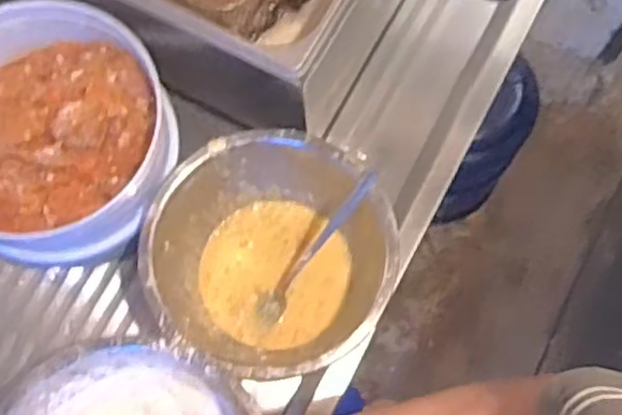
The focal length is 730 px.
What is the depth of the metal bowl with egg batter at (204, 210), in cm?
65.6
